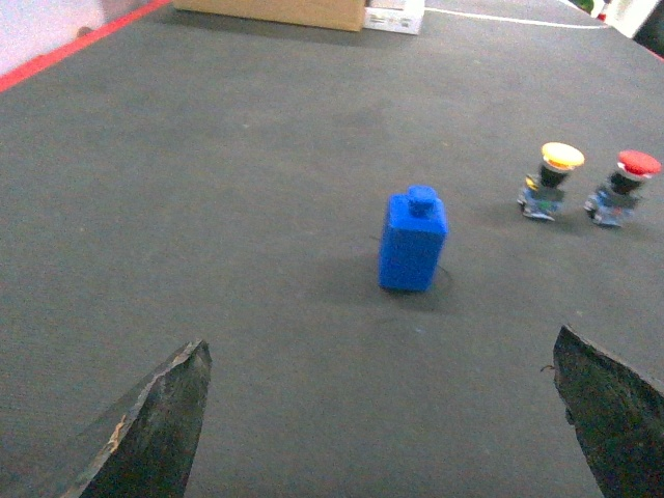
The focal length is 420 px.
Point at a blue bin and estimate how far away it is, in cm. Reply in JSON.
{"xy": [416, 223], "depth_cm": 33.3}
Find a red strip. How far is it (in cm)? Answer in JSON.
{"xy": [39, 62], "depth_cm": 70.9}
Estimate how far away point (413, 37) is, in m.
1.005
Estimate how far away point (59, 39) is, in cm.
77.8
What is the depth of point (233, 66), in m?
0.766
